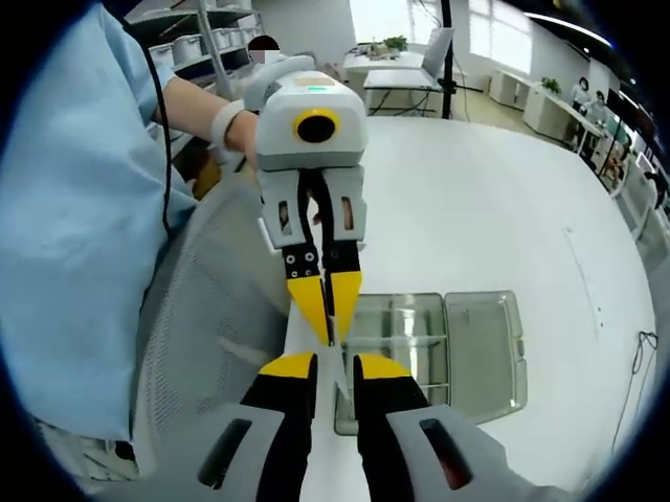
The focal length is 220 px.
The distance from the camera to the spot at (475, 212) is three hundred forty-six millimetres.
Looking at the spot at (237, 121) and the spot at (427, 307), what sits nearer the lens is the spot at (237, 121).
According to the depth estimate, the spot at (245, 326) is two hundred eighty-five millimetres from the camera.
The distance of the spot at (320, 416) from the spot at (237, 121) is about three hundred fifty-two millimetres.
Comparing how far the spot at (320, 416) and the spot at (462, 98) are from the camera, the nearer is the spot at (320, 416).
